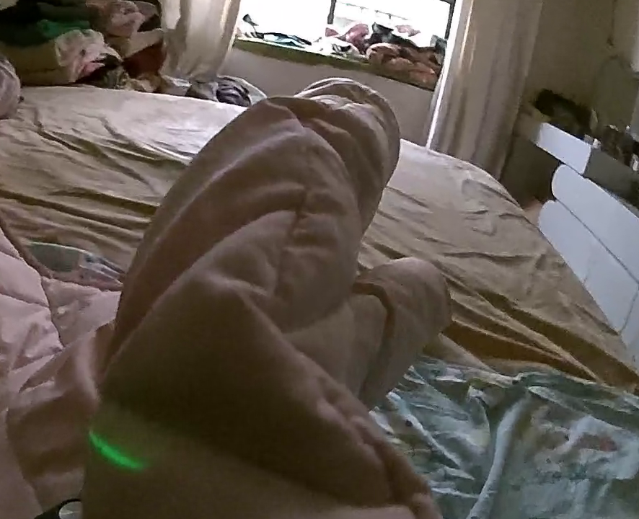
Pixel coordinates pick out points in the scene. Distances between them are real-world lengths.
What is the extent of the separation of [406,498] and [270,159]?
0.104 meters

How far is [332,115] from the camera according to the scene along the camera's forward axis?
168mm

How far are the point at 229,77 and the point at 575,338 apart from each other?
2285 mm

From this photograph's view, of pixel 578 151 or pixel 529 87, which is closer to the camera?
pixel 578 151

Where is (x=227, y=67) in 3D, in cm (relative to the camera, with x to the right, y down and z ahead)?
(-49.6, -117.4, 245.9)

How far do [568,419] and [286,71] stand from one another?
2.504m

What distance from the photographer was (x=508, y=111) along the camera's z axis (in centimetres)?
239.7

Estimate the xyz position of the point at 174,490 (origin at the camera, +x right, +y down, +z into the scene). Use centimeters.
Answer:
(-2.2, 3.6, 5.9)

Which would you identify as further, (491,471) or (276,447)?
(491,471)

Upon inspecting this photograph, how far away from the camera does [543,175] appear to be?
229.5 cm

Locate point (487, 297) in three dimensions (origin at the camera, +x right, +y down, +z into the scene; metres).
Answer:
(0.250, 0.048, 0.619)

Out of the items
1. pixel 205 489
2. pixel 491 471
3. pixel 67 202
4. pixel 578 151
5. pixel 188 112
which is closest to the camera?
pixel 205 489

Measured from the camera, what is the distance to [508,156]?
2566 millimetres

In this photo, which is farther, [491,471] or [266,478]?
[491,471]

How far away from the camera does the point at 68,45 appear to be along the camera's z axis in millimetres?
1501

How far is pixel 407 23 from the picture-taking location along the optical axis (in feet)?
9.511

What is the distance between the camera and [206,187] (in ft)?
0.420

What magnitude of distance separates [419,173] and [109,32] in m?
1.584

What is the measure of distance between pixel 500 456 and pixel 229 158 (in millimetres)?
336

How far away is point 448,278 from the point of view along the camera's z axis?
631 mm

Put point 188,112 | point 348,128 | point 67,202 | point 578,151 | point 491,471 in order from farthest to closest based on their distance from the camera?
point 578,151
point 188,112
point 67,202
point 491,471
point 348,128

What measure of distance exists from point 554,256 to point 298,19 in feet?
8.545

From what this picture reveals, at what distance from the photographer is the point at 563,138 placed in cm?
191.7
